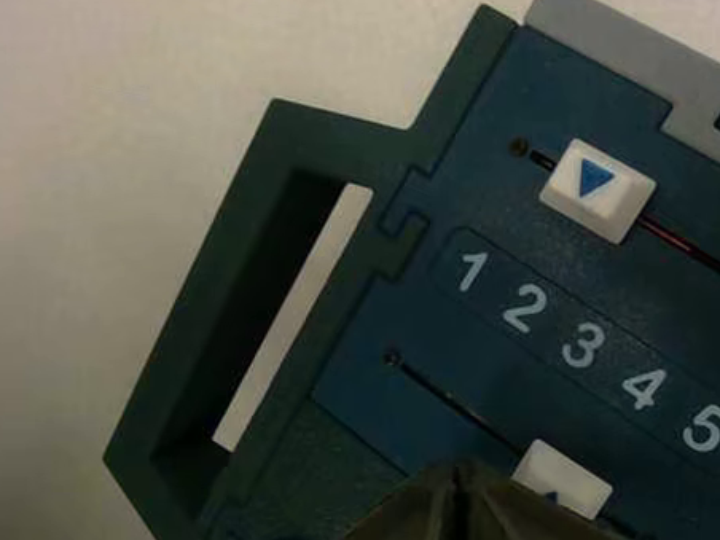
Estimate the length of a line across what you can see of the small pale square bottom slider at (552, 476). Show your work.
Actual span ≈ 1.9 cm
Endpoints: (523, 457), (603, 509)
Span in the image = √((603 − 523)² + (509 − 457)²) = 95 px
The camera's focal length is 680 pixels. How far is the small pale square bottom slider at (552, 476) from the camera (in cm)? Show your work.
Depth = focal length × actual span ÷ span in the image = 680 × 1.9 ÷ 95 = 13.6 cm
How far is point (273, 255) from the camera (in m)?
0.181
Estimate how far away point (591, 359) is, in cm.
14.3
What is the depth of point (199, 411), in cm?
19.9
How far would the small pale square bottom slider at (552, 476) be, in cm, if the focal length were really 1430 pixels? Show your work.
Depth = focal length × actual span ÷ span in the image = 1430 × 1.9 ÷ 95 = 28.6 cm
